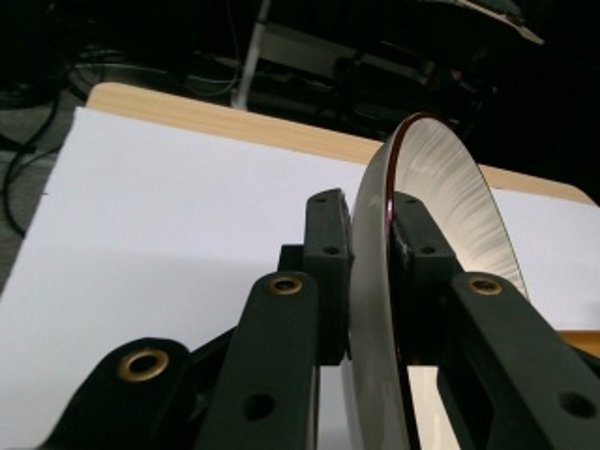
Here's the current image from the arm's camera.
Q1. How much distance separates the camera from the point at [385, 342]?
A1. Around 0.079 m.

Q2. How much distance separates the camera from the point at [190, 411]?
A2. Around 0.062 m.

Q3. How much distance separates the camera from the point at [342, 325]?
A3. Around 0.085 m.

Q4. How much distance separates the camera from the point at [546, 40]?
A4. Around 1.331 m.

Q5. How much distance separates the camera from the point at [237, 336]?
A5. Around 0.062 m.

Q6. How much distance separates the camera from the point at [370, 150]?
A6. Around 0.531 m.

